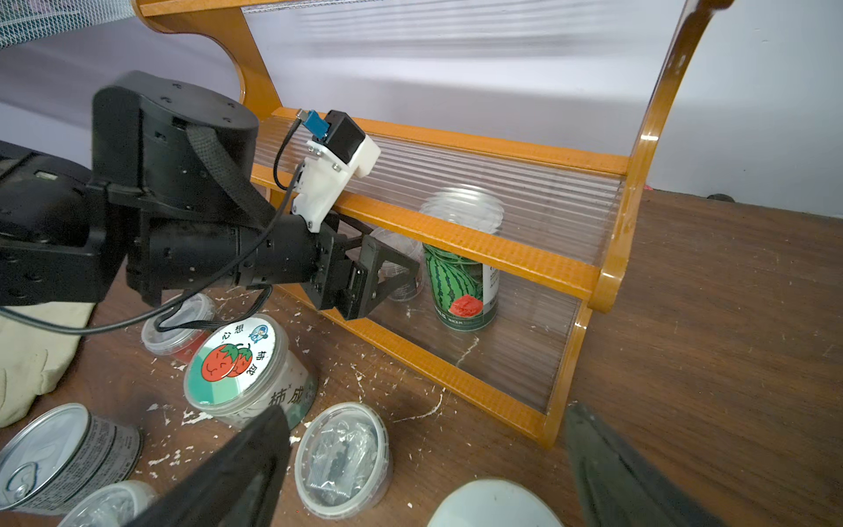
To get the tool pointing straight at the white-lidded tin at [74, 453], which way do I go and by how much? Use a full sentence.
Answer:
For a straight-on approach to the white-lidded tin at [74, 453], shift the end effector 293 mm left and 160 mm down.
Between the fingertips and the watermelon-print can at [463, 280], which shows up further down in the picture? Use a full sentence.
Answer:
In the picture, the fingertips appear further down.
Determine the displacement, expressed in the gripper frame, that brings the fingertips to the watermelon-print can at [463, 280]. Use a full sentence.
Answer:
The TCP reaches the watermelon-print can at [463, 280] after a tool-frame translation of 33 mm right, 46 mm down and 161 mm forward.
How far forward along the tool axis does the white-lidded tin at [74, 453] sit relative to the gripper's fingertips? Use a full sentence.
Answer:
Looking down the gripper's axis, the fingertips are behind the white-lidded tin at [74, 453] by 88 mm.
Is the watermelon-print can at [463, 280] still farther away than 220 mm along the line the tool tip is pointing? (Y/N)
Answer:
N
